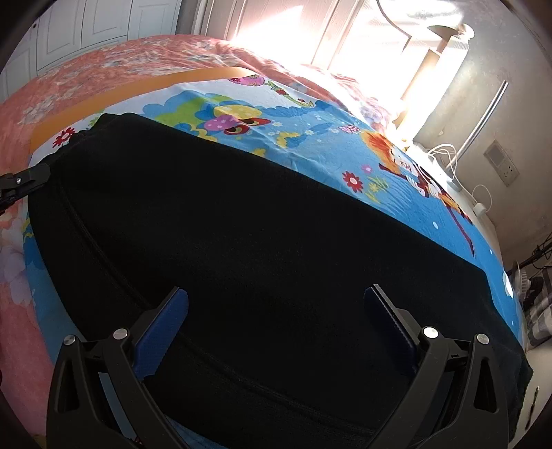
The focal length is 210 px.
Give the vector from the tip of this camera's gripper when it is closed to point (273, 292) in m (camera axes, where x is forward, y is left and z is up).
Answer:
(0.003, 0.004, -0.003)

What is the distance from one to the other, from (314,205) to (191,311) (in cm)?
12.8

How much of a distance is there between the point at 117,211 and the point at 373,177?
1.017ft

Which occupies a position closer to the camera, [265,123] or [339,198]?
[339,198]

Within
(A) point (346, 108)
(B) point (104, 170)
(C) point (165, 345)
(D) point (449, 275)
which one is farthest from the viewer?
(A) point (346, 108)

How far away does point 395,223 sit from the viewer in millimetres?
192

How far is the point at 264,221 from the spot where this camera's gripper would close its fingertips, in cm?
5.7

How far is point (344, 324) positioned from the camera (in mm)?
132

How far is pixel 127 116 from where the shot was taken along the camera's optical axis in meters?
0.178

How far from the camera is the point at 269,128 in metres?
0.306

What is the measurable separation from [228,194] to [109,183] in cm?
11.2

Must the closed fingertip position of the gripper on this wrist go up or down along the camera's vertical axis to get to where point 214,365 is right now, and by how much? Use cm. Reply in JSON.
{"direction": "down", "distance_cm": 4.3}

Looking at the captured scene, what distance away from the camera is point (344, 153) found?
0.297m

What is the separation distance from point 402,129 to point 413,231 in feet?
2.207

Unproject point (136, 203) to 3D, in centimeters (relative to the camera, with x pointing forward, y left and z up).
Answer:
(14.2, 11.3, 2.1)

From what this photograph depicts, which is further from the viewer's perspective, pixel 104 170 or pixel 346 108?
pixel 346 108

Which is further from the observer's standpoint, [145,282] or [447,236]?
[447,236]

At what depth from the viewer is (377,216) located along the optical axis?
0.628 feet

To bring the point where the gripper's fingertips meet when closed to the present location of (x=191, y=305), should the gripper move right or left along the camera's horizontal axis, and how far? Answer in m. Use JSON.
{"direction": "left", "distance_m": 0.053}

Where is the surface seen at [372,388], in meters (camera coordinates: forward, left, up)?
(0.109, -0.067, -0.112)

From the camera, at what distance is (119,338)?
56 mm

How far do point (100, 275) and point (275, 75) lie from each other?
0.640 meters

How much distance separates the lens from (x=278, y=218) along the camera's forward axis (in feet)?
0.554

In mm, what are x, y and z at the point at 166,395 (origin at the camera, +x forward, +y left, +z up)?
(81, 63, -94)

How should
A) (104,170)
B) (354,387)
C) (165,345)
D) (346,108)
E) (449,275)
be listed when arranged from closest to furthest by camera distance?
(165,345) < (354,387) < (104,170) < (449,275) < (346,108)

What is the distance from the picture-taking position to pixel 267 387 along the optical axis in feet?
0.334

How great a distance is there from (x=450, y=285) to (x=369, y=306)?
164 millimetres
